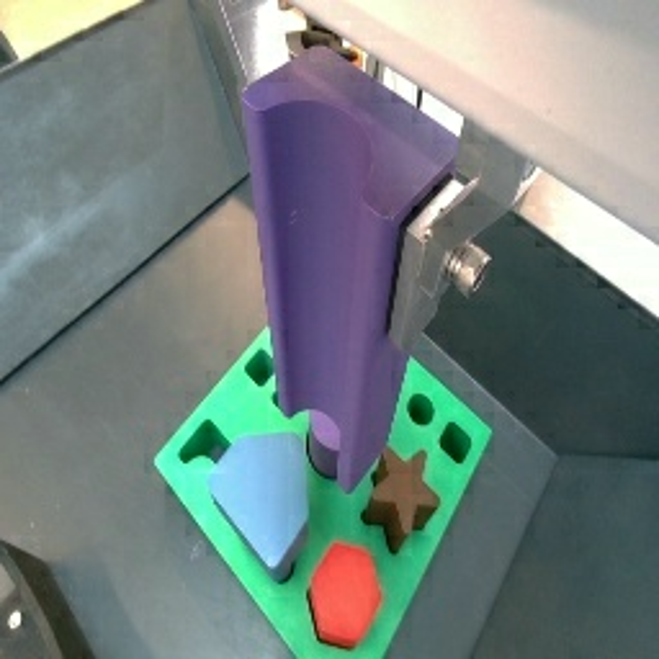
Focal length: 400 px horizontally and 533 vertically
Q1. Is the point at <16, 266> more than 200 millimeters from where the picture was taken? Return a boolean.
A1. true

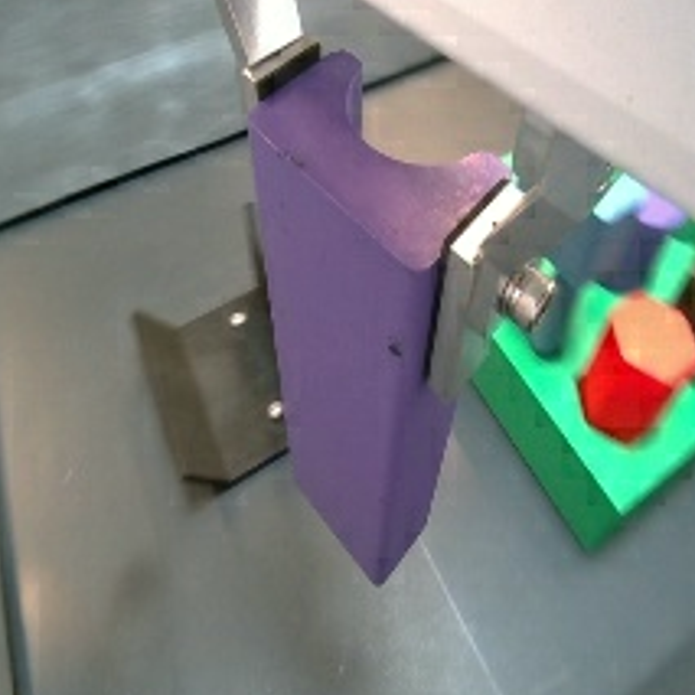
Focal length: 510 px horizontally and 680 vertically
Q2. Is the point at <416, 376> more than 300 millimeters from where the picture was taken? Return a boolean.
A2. false

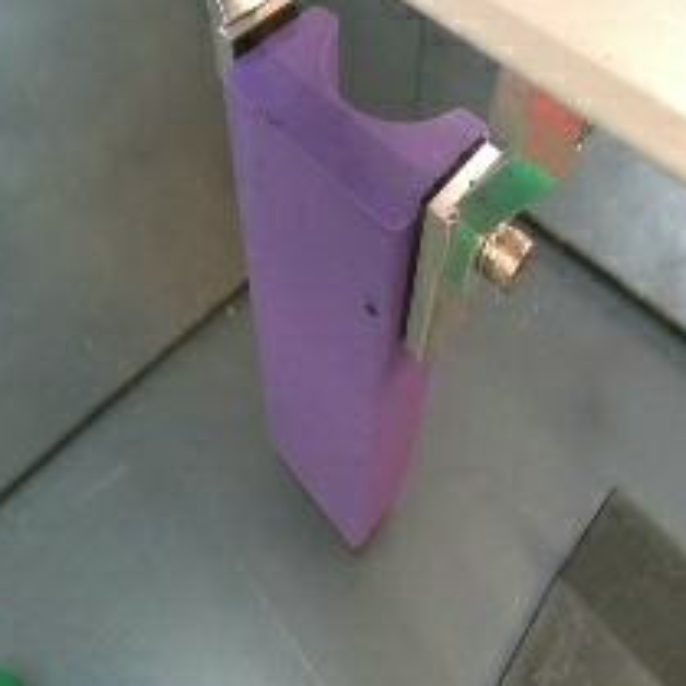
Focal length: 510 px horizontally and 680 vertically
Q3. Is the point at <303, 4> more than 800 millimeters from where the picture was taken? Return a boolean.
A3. false

